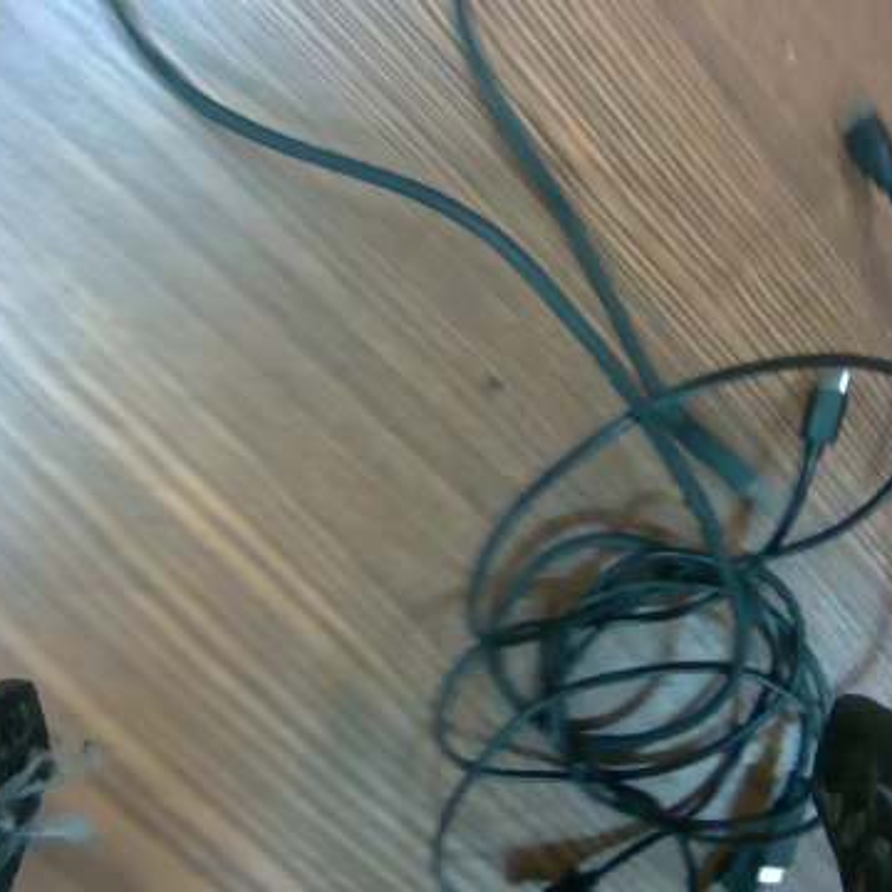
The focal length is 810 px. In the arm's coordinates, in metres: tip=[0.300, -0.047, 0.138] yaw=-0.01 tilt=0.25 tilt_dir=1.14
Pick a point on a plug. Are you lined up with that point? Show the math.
Plug: at (868, 137)
Where the gripper would land: (387, 449)
Gap right in the image ≈ 0.137 m
Gap up in the image ≈ 0.091 m
Image right, in the arm's axes = (cos(yaw), sin(yaw)) = (cos(-0.01), sin(-0.01)) = (1.000, -0.010)
Image up, in the arm's axes = (-sin(yaw), cos(yaw)) = (0.010, 1.000)
Move = gap right · image right + gap up · image up = 0.137 · (1.000, -0.010) + 0.091 · (0.010, 1.000) = (0.138, 0.090) m
Target = tip + move = (0.300, -0.047) + (0.138, 0.090) = (0.438, 0.043) m
Distance to move = √(0.138² + 0.090²) = 0.165 m
Lined up (within 0.02 m)? 0.165 ≥ 0.02, so no
